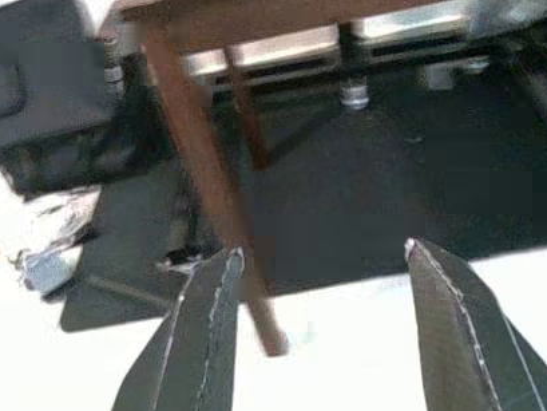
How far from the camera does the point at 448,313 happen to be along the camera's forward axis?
88 mm

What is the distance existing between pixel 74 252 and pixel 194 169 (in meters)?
0.666

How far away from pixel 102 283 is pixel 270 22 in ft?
2.434

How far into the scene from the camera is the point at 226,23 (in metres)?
0.551

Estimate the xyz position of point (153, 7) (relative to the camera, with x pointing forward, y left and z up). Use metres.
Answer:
(0.540, 0.121, 0.199)

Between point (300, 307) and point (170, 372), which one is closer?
point (170, 372)

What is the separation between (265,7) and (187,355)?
1.687 ft

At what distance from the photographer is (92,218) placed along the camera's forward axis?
1.291m

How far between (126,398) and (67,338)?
106.8 cm

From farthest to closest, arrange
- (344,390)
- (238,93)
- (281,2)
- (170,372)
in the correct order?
(238,93), (344,390), (281,2), (170,372)

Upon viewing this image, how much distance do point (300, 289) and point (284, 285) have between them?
0.033 m

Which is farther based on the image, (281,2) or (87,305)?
(87,305)

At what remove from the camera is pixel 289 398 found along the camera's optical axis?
0.868 metres

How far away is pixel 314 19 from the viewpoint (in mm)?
547

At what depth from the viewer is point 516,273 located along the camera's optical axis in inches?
37.32

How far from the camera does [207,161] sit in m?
0.658

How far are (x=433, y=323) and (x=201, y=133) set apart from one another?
557 mm

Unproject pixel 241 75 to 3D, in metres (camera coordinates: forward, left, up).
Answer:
(1.168, 0.069, 0.281)

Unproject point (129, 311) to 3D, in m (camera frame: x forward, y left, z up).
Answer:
(1.064, 0.280, -0.204)

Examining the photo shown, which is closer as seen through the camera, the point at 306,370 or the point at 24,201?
the point at 306,370

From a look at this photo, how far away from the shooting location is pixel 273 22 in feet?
1.805

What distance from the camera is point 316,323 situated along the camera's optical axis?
961 mm

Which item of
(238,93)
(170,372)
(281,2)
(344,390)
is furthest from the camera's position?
(238,93)
